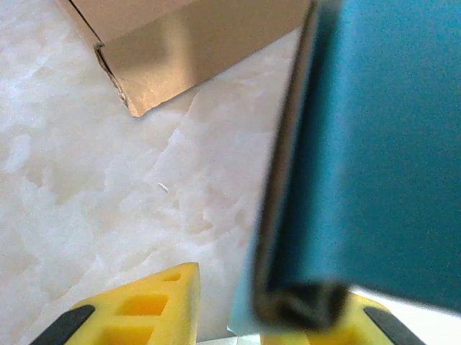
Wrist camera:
Please say if the box at pixel (157,48) is on the left or right of the tool.
left
How far does the arm still need to advance before the fingertips are even with the box at pixel (157,48)?
9.3 cm
by how far is the box at pixel (157,48) above or below the gripper axis in the wrist cam image
6.7 cm up
